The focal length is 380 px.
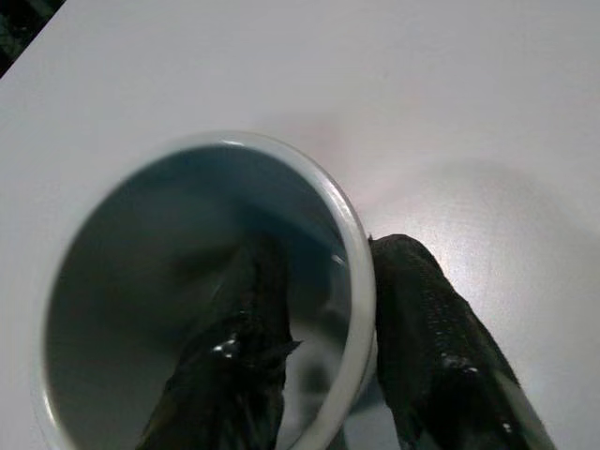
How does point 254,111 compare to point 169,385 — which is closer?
point 169,385

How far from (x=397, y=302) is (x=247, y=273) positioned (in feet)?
0.094

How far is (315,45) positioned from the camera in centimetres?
22.3

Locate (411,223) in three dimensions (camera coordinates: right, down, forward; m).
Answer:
(0.044, 0.001, 0.152)

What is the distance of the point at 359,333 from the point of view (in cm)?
7.2

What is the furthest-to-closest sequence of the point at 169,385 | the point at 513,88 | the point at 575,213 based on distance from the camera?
the point at 513,88, the point at 575,213, the point at 169,385

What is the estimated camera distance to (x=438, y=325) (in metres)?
0.062

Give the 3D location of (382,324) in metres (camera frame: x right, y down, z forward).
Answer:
(0.016, 0.020, 0.074)

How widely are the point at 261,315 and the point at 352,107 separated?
148 mm

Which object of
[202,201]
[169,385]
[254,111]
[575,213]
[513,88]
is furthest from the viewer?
[254,111]

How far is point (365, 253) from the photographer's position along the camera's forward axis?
2.94 inches

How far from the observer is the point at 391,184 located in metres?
0.163

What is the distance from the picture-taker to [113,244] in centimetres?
10.2

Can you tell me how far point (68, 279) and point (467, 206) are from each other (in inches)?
5.33

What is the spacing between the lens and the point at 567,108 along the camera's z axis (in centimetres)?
15.4

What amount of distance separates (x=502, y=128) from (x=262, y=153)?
11.9 cm

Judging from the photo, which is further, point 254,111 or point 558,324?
point 254,111

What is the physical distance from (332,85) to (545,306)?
0.466ft

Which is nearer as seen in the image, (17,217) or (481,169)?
(481,169)

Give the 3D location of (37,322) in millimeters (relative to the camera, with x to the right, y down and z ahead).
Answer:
(-61, 23, 87)

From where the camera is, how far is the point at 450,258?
0.460ft

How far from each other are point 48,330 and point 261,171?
2.45 inches

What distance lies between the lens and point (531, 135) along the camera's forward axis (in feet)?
0.500
